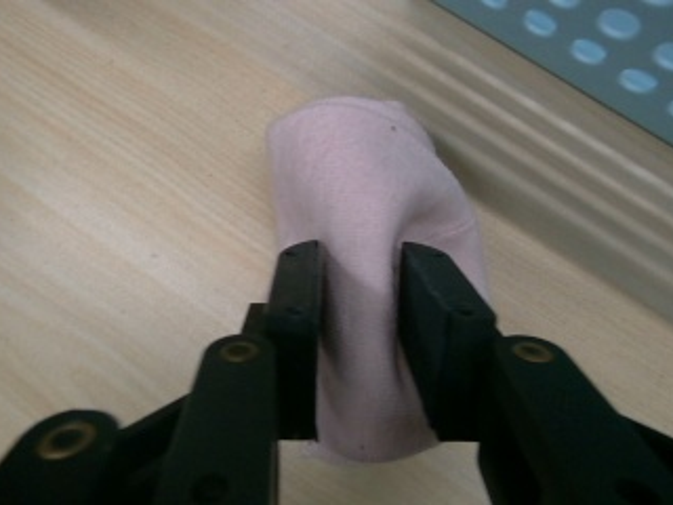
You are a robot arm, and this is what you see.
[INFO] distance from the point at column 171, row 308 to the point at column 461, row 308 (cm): 11.1
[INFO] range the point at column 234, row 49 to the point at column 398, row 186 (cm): 9.0
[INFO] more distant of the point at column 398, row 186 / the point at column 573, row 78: point at column 573, row 78
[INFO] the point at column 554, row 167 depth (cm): 14.7
